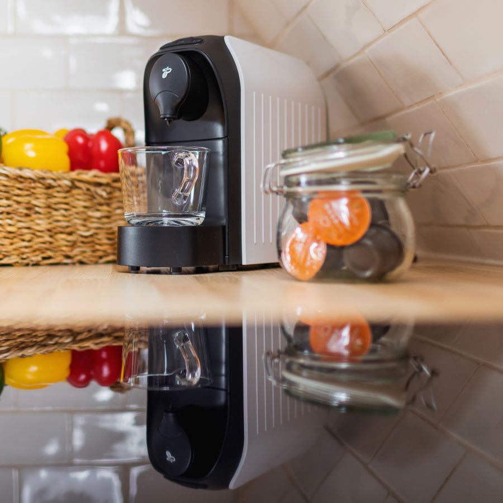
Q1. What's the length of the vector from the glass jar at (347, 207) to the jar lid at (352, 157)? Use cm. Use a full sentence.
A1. The distance of the glass jar at (347, 207) from the jar lid at (352, 157) is about 4.3 cm.

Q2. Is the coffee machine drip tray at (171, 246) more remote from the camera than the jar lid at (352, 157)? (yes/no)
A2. yes

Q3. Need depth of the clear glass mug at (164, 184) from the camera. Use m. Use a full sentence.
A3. Looking through the camera, the clear glass mug at (164, 184) is about 0.989 m away.

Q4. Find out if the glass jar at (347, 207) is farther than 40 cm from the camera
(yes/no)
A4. yes

